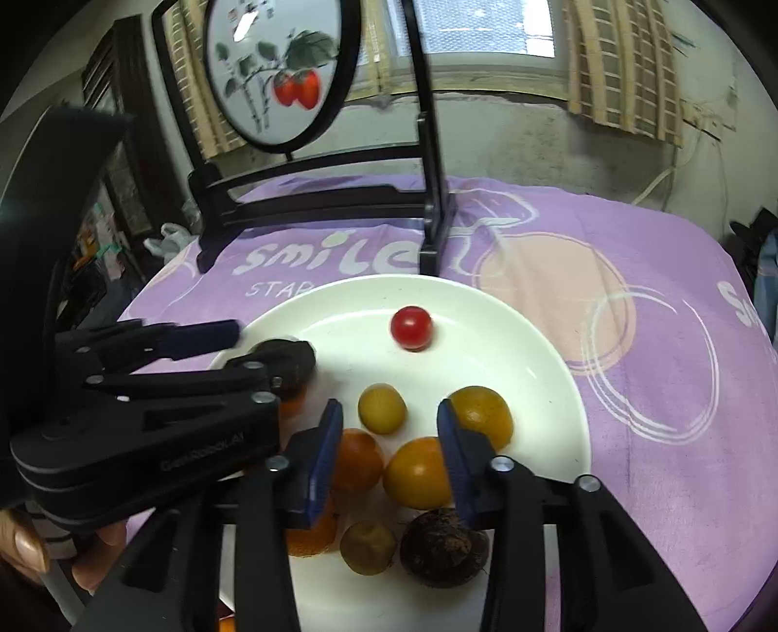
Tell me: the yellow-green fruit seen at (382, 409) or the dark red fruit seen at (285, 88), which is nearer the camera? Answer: The yellow-green fruit is nearer.
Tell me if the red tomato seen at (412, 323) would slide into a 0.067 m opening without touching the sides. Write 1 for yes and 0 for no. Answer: 1
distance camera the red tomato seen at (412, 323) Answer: Around 20.3 cm.
